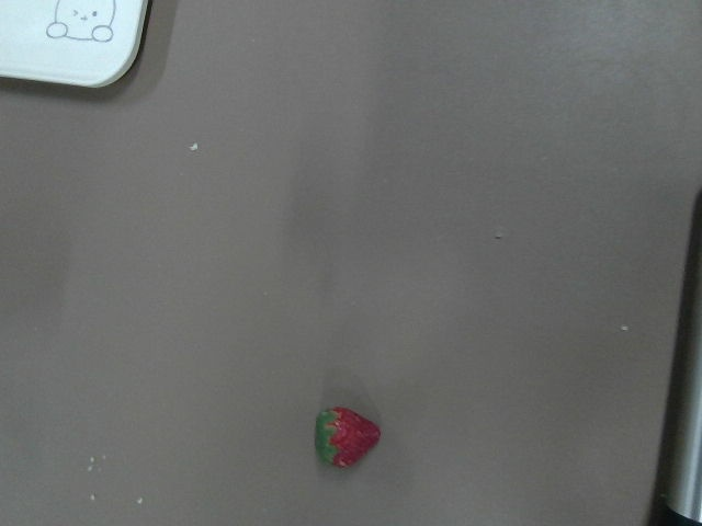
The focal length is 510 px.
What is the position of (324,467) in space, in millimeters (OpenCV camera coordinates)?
(-17, 125, 307)

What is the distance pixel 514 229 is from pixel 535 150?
0.150 ft

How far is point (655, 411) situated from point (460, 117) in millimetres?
190

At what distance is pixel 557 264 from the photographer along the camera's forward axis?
278 mm

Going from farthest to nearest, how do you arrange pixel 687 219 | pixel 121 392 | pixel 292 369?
pixel 121 392
pixel 292 369
pixel 687 219

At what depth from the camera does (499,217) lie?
0.943 ft

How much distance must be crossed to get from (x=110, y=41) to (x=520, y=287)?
326 mm

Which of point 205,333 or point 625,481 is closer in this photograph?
point 625,481

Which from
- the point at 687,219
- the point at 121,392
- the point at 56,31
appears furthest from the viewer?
the point at 56,31

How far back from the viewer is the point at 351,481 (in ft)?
0.993

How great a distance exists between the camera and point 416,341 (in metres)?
0.297

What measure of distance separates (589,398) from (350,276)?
0.148m

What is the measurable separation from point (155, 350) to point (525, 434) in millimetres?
239

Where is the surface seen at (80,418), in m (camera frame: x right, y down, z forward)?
(-0.190, 0.109, 0.353)

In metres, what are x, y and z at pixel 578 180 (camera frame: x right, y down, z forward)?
(0.124, -0.044, 0.277)

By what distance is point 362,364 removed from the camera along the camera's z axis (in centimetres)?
30.4

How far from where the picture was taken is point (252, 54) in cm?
33.2

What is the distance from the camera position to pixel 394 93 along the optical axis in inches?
12.06

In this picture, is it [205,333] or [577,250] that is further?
[205,333]

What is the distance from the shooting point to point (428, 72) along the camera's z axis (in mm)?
301

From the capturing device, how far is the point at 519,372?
0.922ft

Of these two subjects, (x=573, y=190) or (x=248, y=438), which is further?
(x=248, y=438)

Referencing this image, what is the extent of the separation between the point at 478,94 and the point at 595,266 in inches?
4.59
